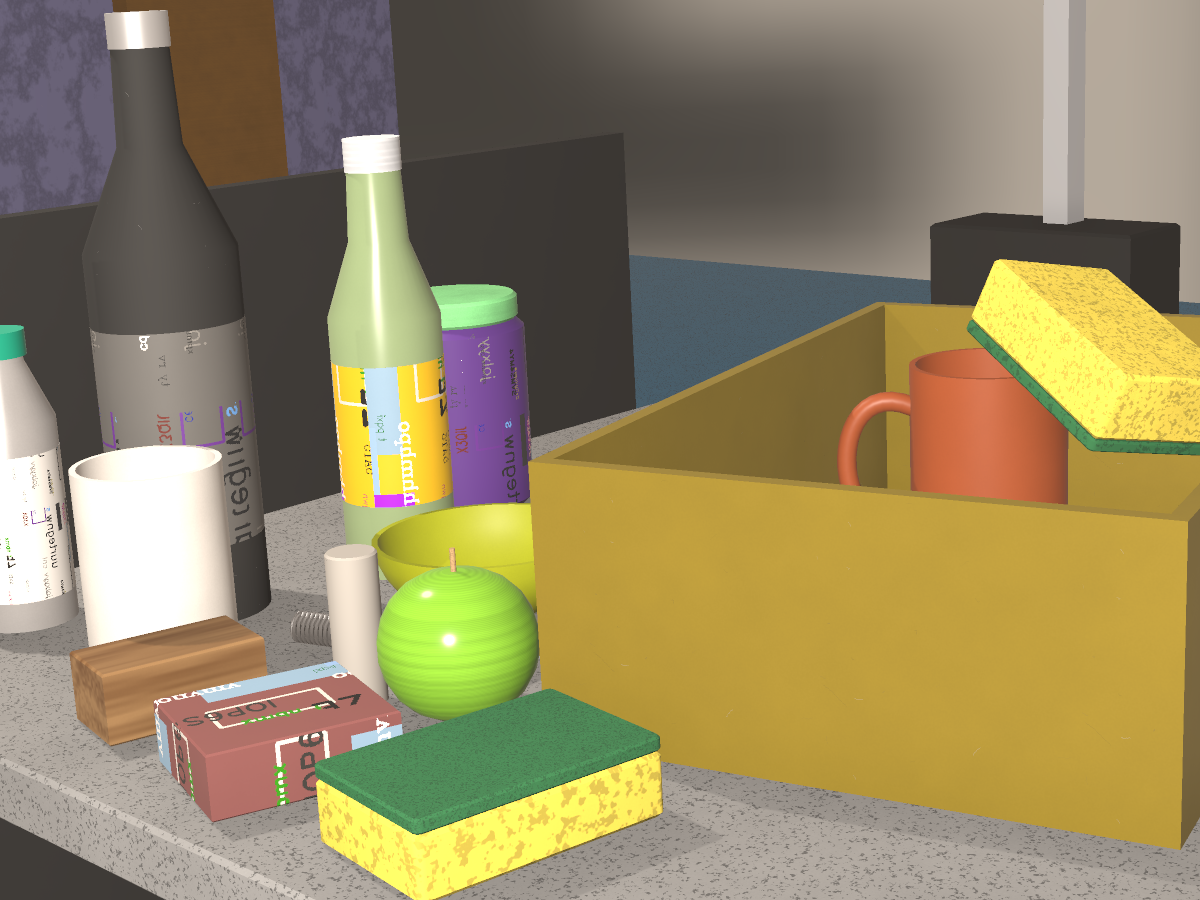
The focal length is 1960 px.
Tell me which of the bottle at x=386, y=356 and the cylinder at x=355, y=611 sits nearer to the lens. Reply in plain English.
It's the cylinder.

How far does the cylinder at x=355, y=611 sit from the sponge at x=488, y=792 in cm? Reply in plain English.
Best guess: 18.2 centimetres.

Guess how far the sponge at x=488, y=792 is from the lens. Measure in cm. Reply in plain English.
Maybe 68.6 centimetres.

